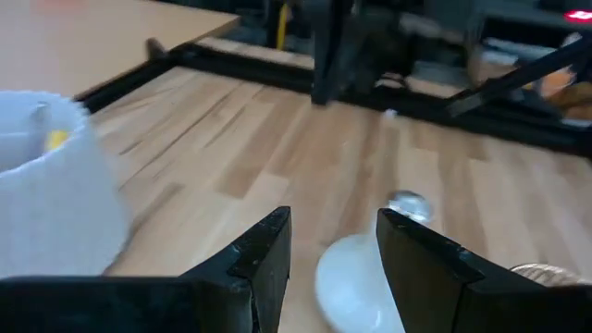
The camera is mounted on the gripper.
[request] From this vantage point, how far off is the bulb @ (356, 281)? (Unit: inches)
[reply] Depth: 9.8 inches.
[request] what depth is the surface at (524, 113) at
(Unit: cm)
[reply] Its depth is about 50.7 centimetres.
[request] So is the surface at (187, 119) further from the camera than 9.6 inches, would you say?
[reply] Yep.
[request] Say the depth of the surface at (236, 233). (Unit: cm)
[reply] The camera is 29.0 centimetres from the surface at (236, 233).
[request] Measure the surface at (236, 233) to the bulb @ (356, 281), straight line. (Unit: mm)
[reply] Looks like 120 millimetres.
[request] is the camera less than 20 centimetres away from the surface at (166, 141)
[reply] Nope.
